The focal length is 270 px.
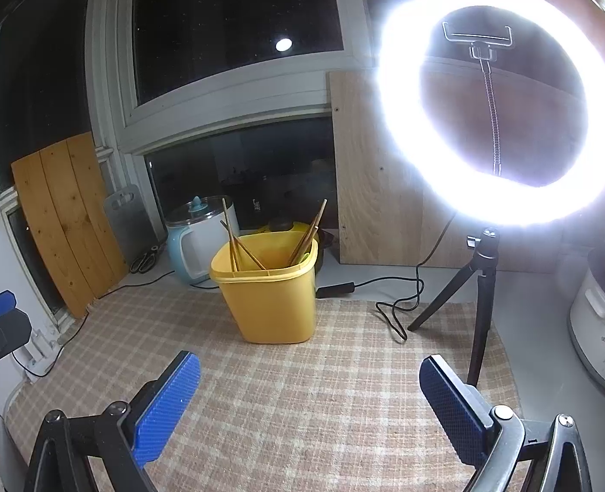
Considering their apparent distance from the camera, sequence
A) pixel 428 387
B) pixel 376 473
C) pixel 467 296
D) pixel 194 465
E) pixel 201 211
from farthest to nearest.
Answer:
pixel 201 211 > pixel 467 296 > pixel 194 465 > pixel 376 473 > pixel 428 387

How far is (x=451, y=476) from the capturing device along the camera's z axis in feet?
0.533

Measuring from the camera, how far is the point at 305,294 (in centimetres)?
34.2

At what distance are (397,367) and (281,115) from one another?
53.7cm

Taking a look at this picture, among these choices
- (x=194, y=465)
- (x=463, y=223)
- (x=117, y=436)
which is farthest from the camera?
(x=463, y=223)

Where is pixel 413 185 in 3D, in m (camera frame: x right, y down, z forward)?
(0.212, -0.121, 0.476)

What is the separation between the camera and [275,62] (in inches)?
18.54

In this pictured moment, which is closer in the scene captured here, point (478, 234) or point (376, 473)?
point (376, 473)

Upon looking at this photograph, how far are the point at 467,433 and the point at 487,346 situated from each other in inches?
13.72

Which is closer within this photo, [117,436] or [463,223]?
[117,436]

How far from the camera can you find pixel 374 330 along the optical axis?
0.384m

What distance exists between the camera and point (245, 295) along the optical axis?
0.337 meters

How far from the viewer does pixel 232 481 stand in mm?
197

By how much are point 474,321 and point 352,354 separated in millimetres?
213

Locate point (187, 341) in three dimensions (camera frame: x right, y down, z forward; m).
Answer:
(-0.201, 0.161, 0.410)

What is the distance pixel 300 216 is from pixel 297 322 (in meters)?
0.386

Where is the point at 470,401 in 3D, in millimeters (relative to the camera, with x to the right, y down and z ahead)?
(53, 48, 61)

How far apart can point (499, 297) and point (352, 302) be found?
0.952ft

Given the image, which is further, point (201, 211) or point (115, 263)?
point (115, 263)

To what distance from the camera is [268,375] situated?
33.6cm

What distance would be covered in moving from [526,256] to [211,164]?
0.825 metres

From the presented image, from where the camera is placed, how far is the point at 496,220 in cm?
22.1

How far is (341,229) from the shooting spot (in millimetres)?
547
